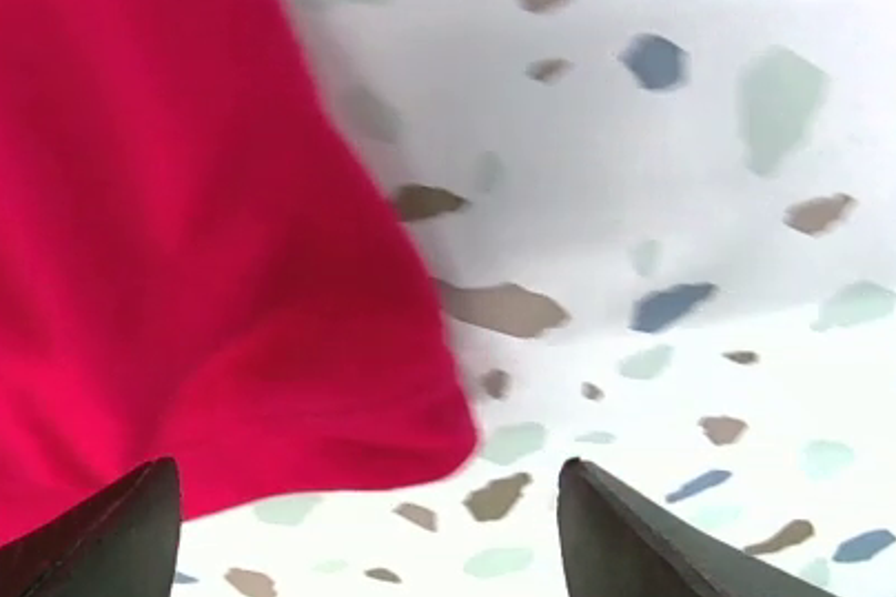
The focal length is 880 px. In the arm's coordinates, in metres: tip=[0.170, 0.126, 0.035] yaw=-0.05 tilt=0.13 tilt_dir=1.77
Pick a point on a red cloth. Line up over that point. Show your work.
Red cloth: at (14, 218)
Spot straight below the gripper: (372, 371)
Offset right in the picture ≈ -0.061 m
Offset up in the picture ≈ 0.035 m
Picture right, in the arm's axes = (cos(yaw), sin(yaw)) = (cos(-0.05), sin(-0.05)) = (0.999, -0.050)
Picture up, in the arm's axes = (-sin(yaw), cos(yaw)) = (0.050, 0.999)
Move = offset right × picture right + offset up × picture up = -0.061 × (0.999, -0.050) + 0.035 × (0.050, 0.999) = (-0.059, 0.038) m
Target = tip + move = (0.170, 0.126) + (-0.059, 0.038) = (0.111, 0.164) m
Distance to move = √((-0.059)² + 0.038²) = 0.070 m
Lined up to begin with (within 0.02 m)? 0.070 ≥ 0.02, so no
